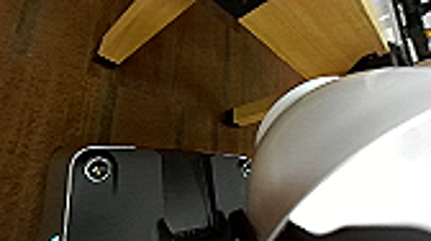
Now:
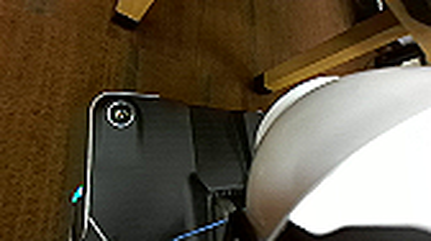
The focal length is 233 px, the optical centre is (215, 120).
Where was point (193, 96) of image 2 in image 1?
[167, 130]
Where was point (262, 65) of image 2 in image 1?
[234, 99]
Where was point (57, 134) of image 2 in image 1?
[31, 172]
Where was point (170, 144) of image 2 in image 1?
[142, 193]
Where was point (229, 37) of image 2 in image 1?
[204, 73]
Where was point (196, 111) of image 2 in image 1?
[167, 157]
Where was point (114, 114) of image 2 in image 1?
[91, 169]
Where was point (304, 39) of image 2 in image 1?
[273, 74]
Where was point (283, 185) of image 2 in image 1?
on the gripper
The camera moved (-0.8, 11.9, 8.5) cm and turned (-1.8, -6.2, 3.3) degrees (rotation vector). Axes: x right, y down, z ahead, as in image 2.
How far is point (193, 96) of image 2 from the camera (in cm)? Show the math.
Same point in image 1: (167, 130)
Lens distortion: small
Without the rotation = (167, 130) rotated by (1.8, 6.2, -3.3) degrees = (193, 125)
Parallax in y = 125 − 96 = 29 px
Pixels from centre = 125 − 120 = 5 px
Depth = (focal length × move down − pixels from centre × move ahead) ÷ parallax = (233 × 11.9 − 5 × 8.5) ÷ 29 = (2772.7 − 42.5) ÷ 29 = 2730.2 ÷ 29 = 94.1 cm
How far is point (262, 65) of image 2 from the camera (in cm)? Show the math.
Same point in image 1: (234, 99)
Lens distortion: small
Without the rotation = (234, 99) rotated by (1.8, 6.2, -3.3) degrees = (258, 89)
Parallax in y = 89 − 65 = 24 px
Pixels from centre = 89 − 120 = -31 px
Depth = (focal length × move down − pixels from centre × move ahead) ÷ parallax = (233 × 11.9 − (-31) × 8.5) ÷ 24 = (2772.7 − (-263.5)) ÷ 24 = 3036.2 ÷ 24 = 126.5 cm
